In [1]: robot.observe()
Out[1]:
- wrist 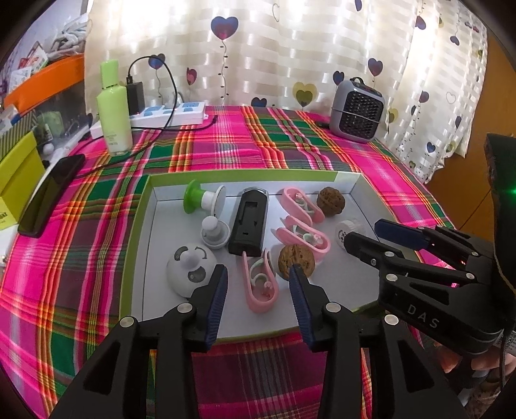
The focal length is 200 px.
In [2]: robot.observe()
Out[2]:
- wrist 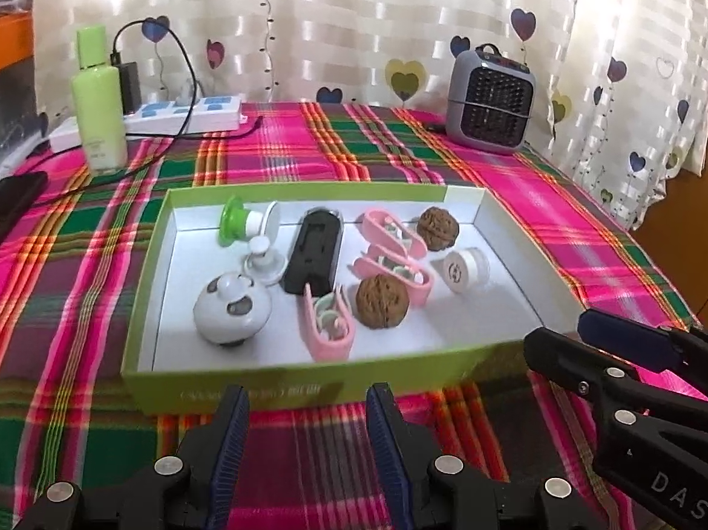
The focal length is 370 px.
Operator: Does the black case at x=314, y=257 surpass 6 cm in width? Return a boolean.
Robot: false
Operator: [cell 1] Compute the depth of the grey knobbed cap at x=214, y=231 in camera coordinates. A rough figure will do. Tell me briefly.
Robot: The grey knobbed cap at x=214, y=231 is at a depth of 15 cm.
